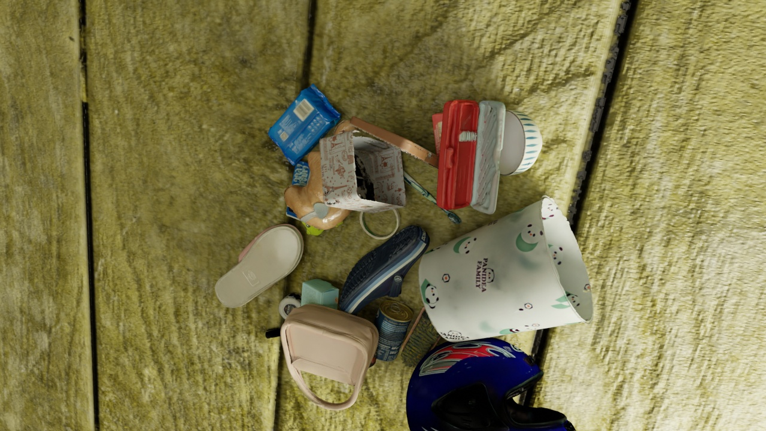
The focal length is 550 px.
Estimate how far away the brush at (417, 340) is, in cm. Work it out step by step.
Edge pixels: (431, 322), (405, 364)
Actual span across the line of sight ~ 10.6 cm
Apparent span = sqrt((431 - 405)**2 + (364 - 322)**2) = 49 px
Distance = focal length * actual span / apparent span = 550 * 10.6 / 49 = 119.0 cm
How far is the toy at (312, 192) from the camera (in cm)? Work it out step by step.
Edge pixels: (354, 127), (297, 216)
Actual span across the line of sight ~ 21.6 cm
Apparent span = sqrt((354 - 297)**2 + (216 - 127)**2) = 106 px
Distance = focal length * actual span / apparent span = 550 * 21.6 / 106 = 112.1 cm
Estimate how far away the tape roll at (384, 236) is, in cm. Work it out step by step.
Edge pixels: (359, 224), (400, 224)
Actual span across the line of sight ~ 8.5 cm
Apparent span = 400 - 359 = 41 px
Distance = focal length * actual span / apparent span = 550 * 8.5 / 41 = 114.0 cm
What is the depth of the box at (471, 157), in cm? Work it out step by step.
Edge pixels: (472, 100), (462, 207)
Actual span across the line of sight ~ 19.3 cm
Apparent span = sqrt((472 - 462)**2 + (207 - 100)**2) = 107 px
Distance = focal length * actual span / apparent span = 550 * 19.3 / 107 = 99.2 cm
